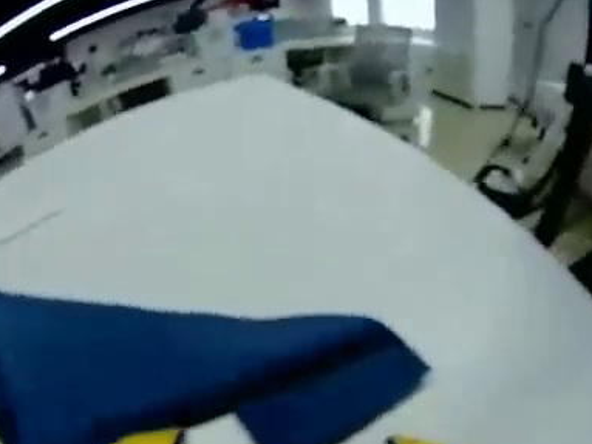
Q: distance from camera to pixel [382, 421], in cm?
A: 12cm.
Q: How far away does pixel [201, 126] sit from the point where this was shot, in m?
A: 0.53m.
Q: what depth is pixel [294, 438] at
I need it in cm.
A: 12cm.
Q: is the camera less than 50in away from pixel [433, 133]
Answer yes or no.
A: No.
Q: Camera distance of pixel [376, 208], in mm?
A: 260mm.
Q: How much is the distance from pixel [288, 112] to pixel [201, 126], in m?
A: 0.15m.
